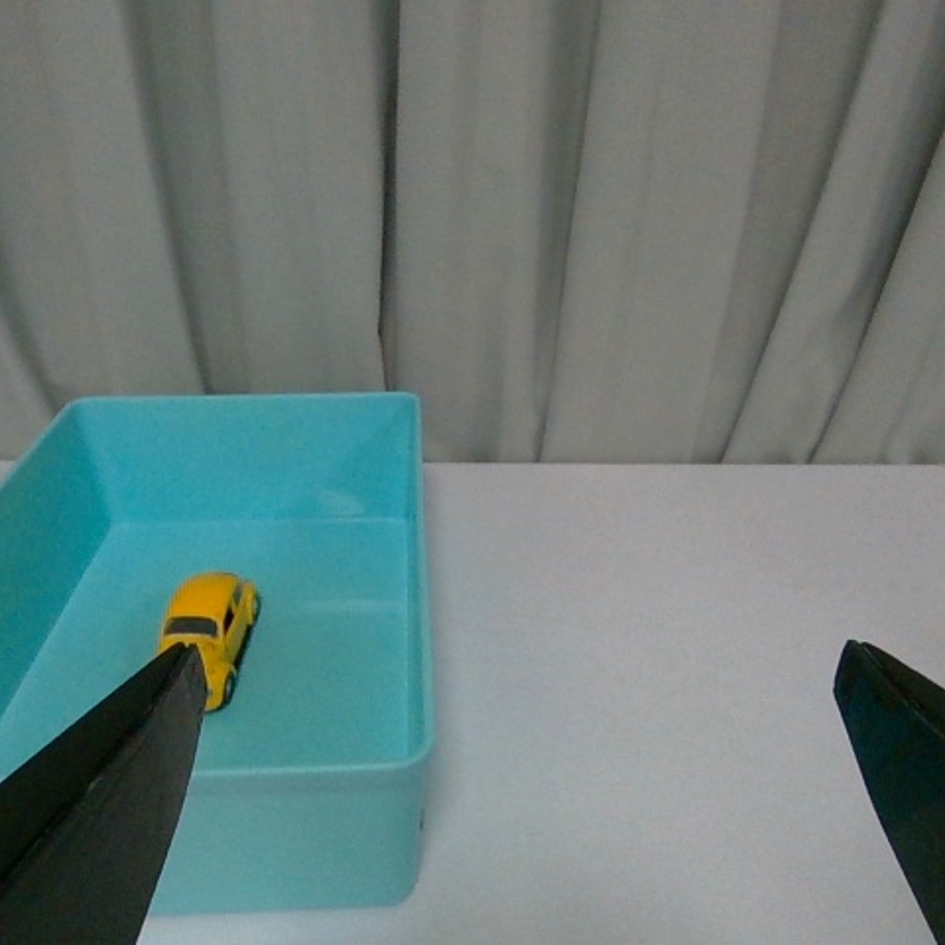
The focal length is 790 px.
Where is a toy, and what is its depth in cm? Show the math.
Location: (213, 611)
Edge pixels: (163, 624), (242, 650)
Size in the image = √((242 − 163)² + (650 − 624)²) = 83 px
Actual size ≈ 4.7 cm
Distance from the camera = focal length × actual size ÷ size in the image = 790 × 4.7 ÷ 83 = 44.7 cm
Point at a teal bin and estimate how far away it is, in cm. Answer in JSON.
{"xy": [138, 493], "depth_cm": 56.9}
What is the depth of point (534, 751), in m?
0.403
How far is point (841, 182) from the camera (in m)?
0.509
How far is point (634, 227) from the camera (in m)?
0.525
